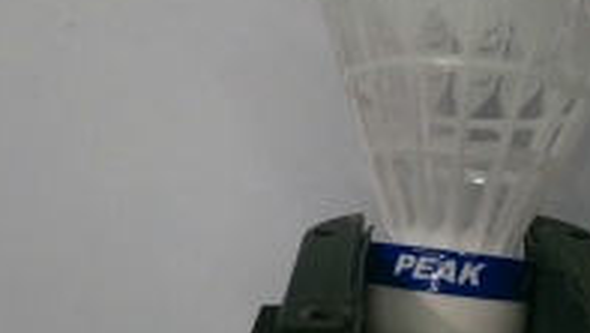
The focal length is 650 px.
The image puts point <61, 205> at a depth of 0.157 m.
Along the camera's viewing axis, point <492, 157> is 0.072 m out.
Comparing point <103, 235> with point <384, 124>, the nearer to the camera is point <384, 124>.
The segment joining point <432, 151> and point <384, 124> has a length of 0.007 m.
